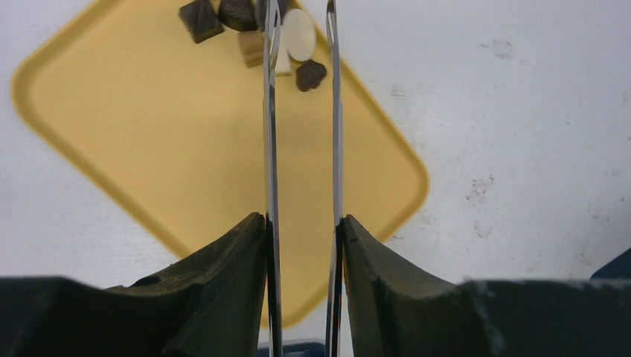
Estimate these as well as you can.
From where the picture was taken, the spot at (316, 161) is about 29.9 cm away.
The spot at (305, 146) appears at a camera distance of 29.5 cm.
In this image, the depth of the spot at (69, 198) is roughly 26.3 cm.
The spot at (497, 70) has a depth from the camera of 32.5 cm.
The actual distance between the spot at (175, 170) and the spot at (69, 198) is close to 8.7 cm.
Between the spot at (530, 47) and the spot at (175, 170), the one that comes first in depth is the spot at (175, 170).
